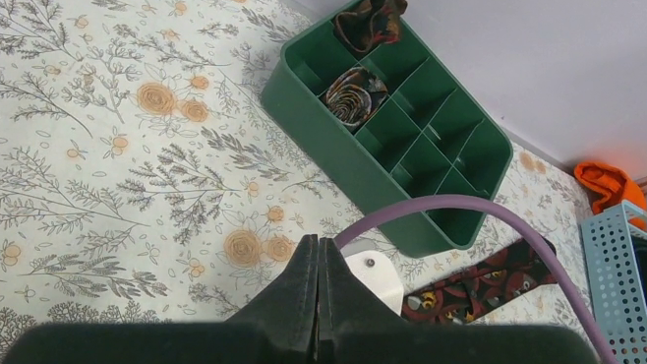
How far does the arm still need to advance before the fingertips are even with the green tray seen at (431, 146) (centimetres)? Around 31.1 cm
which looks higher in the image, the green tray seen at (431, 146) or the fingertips The green tray seen at (431, 146)
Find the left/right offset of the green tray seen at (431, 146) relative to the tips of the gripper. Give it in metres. 0.134 m to the right
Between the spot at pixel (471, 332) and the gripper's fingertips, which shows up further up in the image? The gripper's fingertips
